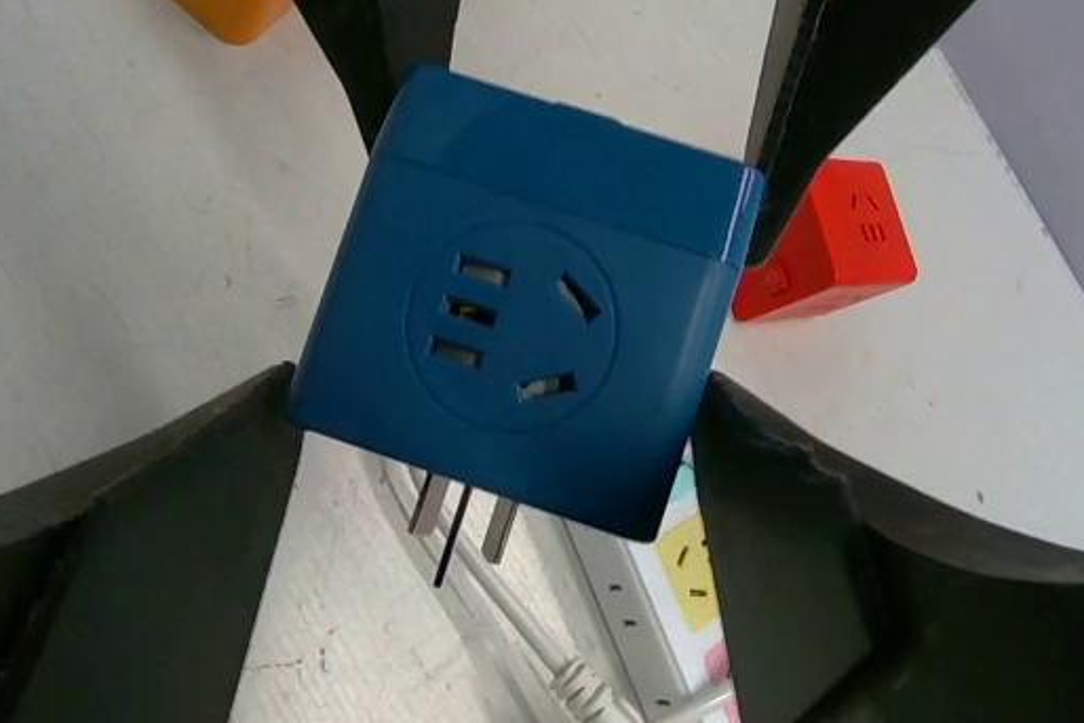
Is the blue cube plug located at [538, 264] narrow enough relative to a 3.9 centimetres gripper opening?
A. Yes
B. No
B
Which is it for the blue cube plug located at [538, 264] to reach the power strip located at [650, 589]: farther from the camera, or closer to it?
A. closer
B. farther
B
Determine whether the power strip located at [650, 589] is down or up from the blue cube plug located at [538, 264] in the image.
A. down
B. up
A
